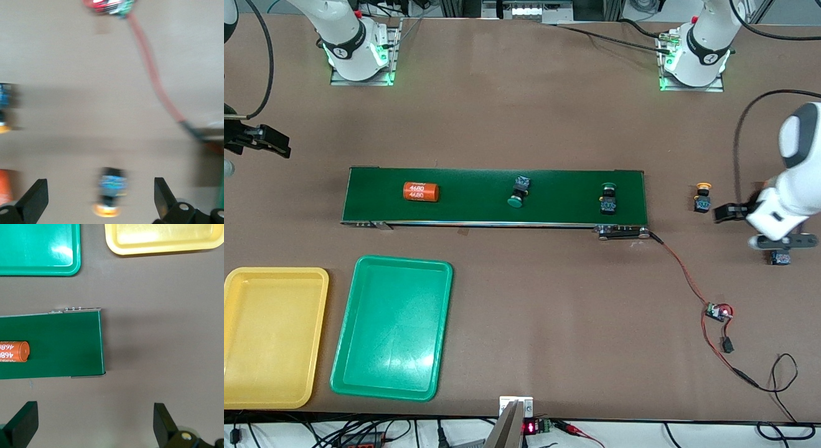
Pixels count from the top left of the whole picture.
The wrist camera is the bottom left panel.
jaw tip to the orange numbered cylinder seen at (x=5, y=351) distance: 13.0 in
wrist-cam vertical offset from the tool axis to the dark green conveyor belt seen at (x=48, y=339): up 0.7 in
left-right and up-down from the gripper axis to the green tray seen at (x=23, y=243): left 7.4 in and up 9.4 in
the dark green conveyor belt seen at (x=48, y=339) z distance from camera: 17.4 in
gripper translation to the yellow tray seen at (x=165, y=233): right 5.4 in, up 10.1 in and forward 12.2 in
